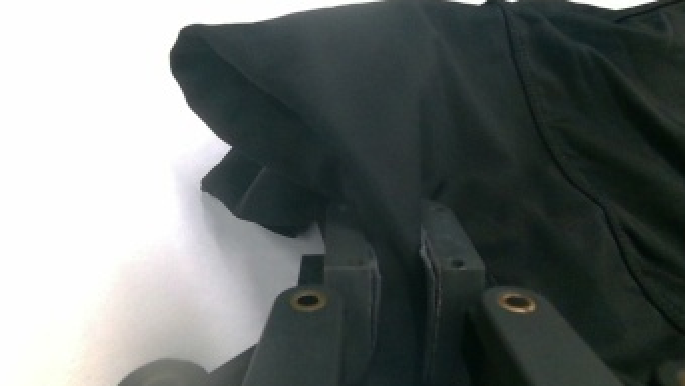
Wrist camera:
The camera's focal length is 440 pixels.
* **the spot at pixel (469,131) distance from viewpoint (m):** 0.138
* **the spot at pixel (419,81) distance from viewpoint (m):** 0.111
* **the spot at pixel (309,149) distance from viewpoint (m):** 0.098
* **the spot at pixel (677,157) distance from viewpoint (m):** 0.176
